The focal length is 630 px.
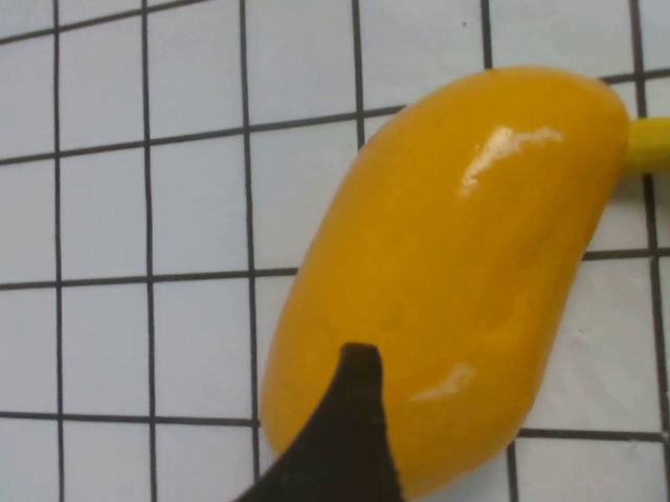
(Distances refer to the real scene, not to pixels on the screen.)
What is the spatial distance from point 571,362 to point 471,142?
0.071m

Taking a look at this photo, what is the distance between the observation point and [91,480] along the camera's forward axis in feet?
0.746

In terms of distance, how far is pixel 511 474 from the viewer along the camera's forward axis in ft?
0.578

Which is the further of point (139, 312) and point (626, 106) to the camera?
point (139, 312)

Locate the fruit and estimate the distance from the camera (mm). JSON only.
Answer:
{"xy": [450, 272], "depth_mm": 138}

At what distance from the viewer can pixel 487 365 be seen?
138 millimetres

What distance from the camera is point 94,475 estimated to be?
8.93 inches

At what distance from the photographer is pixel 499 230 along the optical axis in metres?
0.138

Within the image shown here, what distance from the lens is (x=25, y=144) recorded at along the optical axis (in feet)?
0.797

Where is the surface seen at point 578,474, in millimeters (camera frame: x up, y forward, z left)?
(-57, 170, -66)

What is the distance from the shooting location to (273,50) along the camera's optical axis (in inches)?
8.14

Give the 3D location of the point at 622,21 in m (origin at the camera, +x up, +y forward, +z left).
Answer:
(0.064, 0.170, -0.078)

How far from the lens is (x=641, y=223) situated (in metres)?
0.166

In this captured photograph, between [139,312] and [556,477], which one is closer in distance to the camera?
[556,477]

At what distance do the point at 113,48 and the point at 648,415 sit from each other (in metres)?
0.208

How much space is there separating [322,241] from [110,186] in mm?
107

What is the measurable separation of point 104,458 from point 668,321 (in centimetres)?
18.6

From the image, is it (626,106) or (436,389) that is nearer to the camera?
(436,389)
